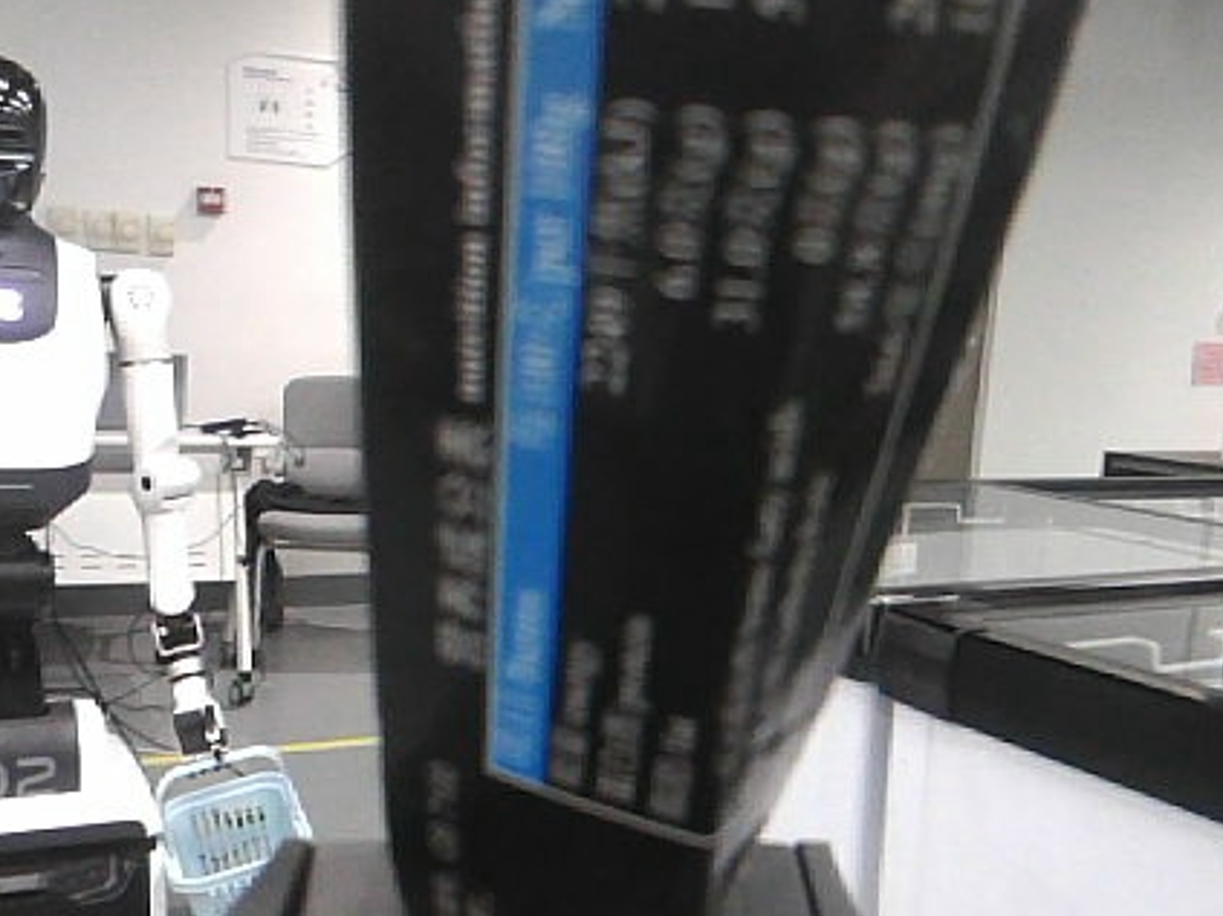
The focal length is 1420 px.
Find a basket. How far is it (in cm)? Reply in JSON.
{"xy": [238, 781], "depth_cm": 234.7}
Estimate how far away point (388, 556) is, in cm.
7.1
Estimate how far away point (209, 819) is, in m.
2.296
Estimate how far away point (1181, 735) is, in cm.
102.5
